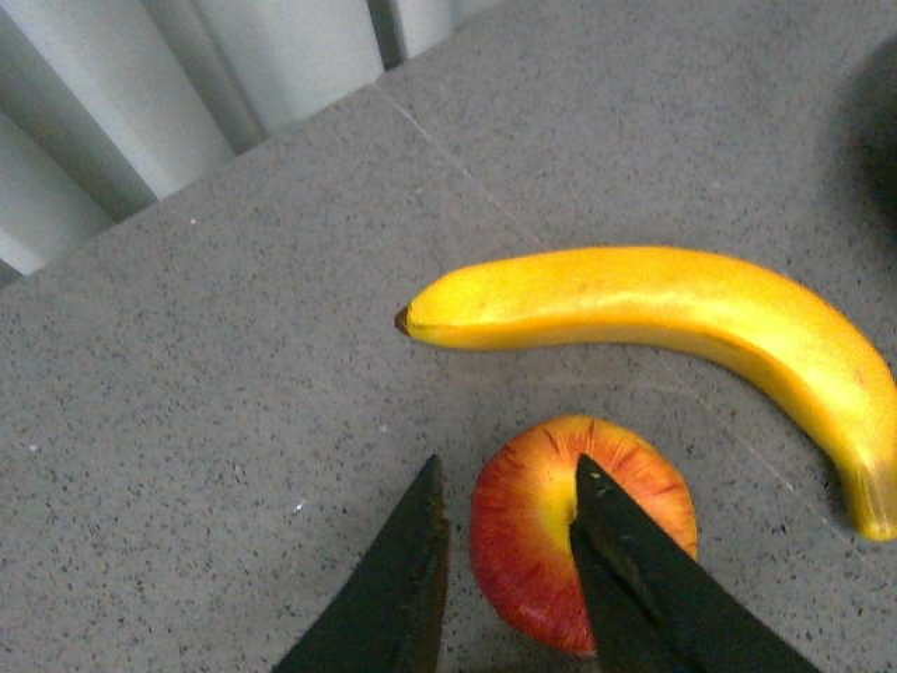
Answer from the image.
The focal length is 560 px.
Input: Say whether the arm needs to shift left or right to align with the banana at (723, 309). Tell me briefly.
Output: That's right.
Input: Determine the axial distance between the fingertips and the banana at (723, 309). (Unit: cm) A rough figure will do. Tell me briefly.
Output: Still 10 centimeters.
